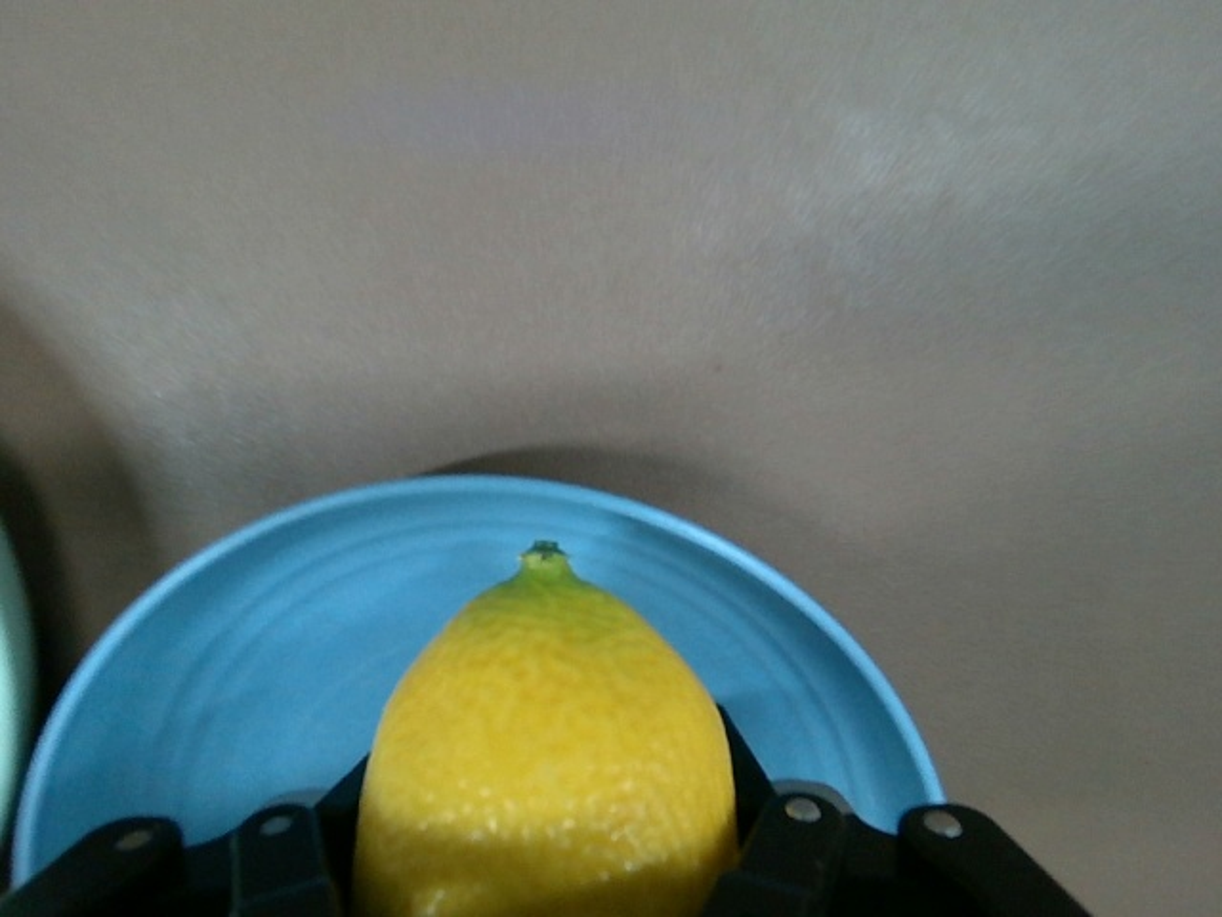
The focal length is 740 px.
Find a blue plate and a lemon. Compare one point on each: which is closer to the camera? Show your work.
Blue plate: at (230, 650), depth ≈ 15.6 cm
Lemon: at (548, 736), depth ≈ 10.8 cm
Depths: 10.8 < 15.6
Answer: lemon
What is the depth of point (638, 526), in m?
0.146
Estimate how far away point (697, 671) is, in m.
0.161
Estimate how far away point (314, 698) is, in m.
0.165
